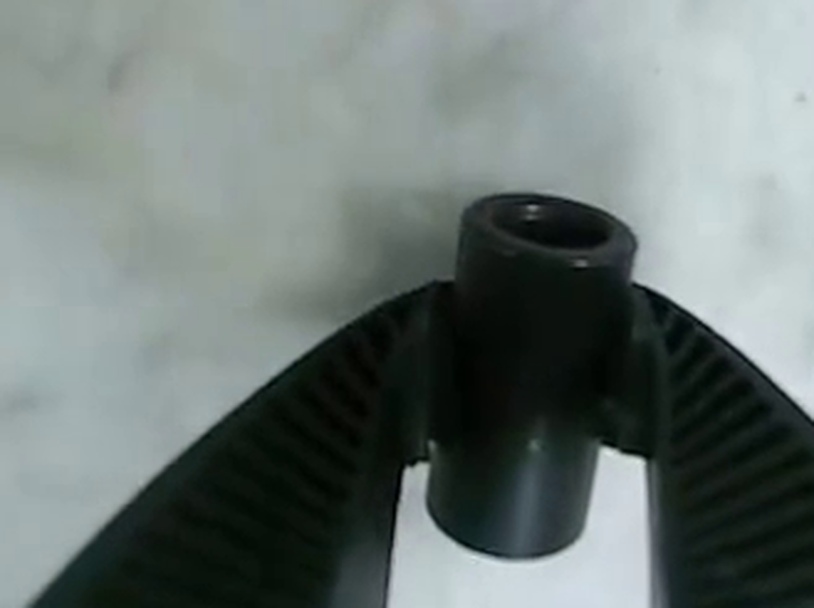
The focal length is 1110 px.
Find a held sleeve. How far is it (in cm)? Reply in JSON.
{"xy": [530, 384], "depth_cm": 11.1}
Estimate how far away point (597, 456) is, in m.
0.119
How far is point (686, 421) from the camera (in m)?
0.104
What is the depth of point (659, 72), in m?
0.118
